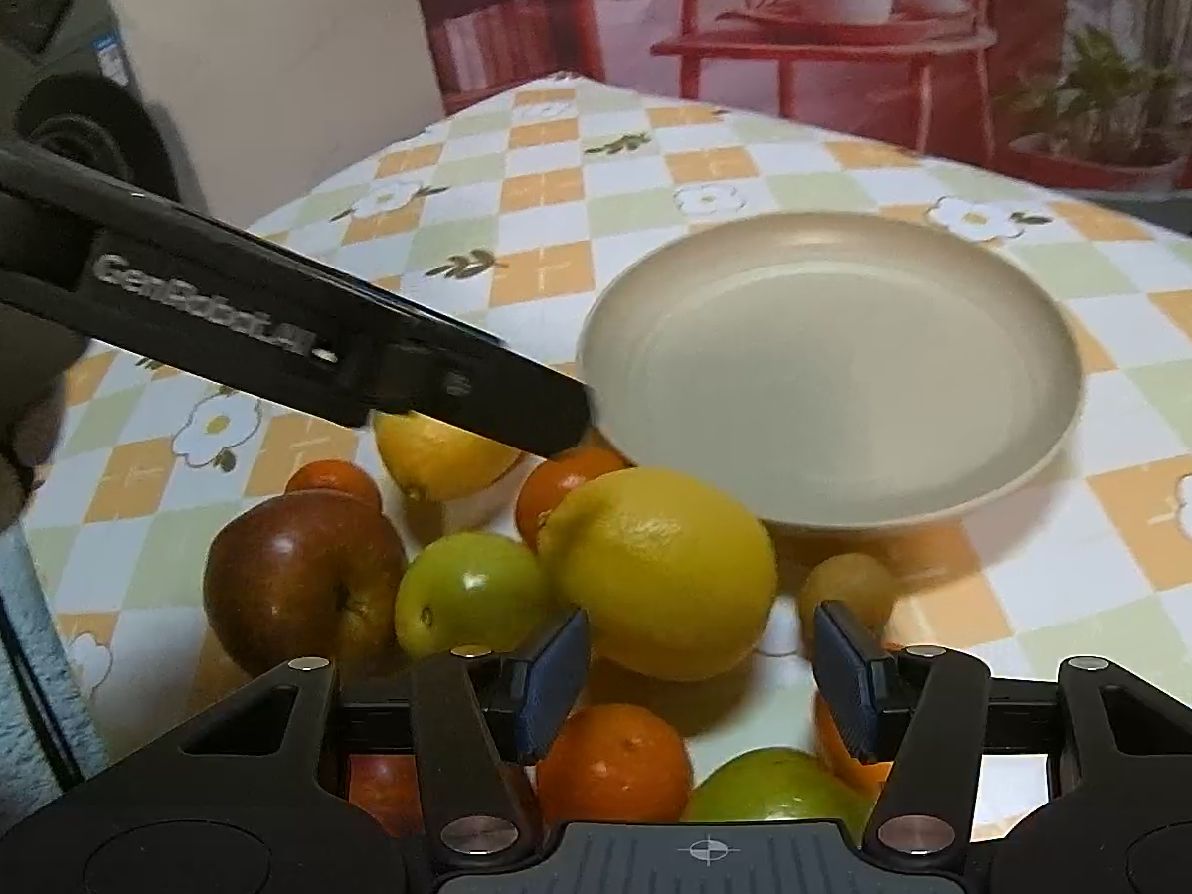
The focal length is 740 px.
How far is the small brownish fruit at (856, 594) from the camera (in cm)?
21.2
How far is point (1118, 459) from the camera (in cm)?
25.4
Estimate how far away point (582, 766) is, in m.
0.161
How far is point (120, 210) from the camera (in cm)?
7.1
